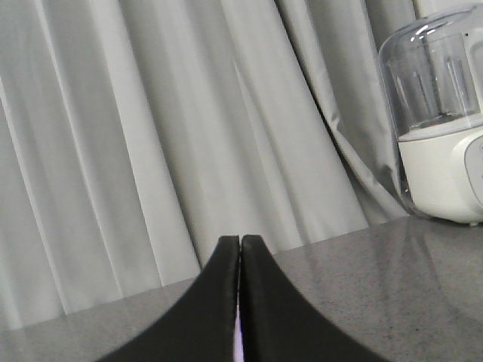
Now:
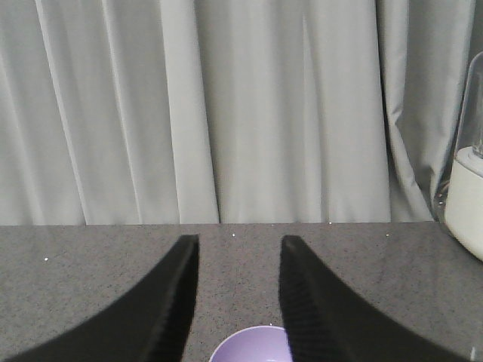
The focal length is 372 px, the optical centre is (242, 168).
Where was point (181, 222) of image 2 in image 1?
[163, 284]
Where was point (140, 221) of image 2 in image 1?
[121, 295]
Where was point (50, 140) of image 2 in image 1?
[21, 229]
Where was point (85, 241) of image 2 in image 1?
[64, 325]
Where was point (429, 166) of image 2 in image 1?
[385, 164]
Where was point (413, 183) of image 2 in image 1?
[375, 182]
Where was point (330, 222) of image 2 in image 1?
[312, 243]
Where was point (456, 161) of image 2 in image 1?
[399, 142]
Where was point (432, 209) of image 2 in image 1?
[404, 204]
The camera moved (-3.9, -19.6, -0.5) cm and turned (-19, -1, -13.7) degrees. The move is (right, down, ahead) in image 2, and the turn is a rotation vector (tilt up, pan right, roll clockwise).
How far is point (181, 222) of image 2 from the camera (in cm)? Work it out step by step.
Match in image 1: (163, 284)
Lens distortion: small
Without the rotation = (163, 284) rotated by (19, 1, 13.7) degrees = (163, 138)
Shift in y = 138 - 222 = -84 px
Pixels from centre = 138 - 168 = -30 px
Depth = (focal length × move down - pixels from centre × move ahead) / shift = (372 × (-19.6) - (-30) × (-0.5)) / (-84) = (-7291.2 - 15) / (-84) = -7306.2 / (-84) = 87.0 cm
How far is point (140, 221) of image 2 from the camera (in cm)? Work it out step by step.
Match in image 1: (121, 295)
Lens distortion: small
Without the rotation = (121, 295) rotated by (19, 1, 13.7) degrees = (122, 138)
Shift in y = 138 - 221 = -83 px
Pixels from centre = 138 - 168 = -30 px
Depth = (focal length × move down - pixels from centre × move ahead) / shift = (372 × (-19.6) - (-30) × (-0.5)) / (-83) = (-7291.2 - 15) / (-83) = -7306.2 / (-83) = 88.0 cm
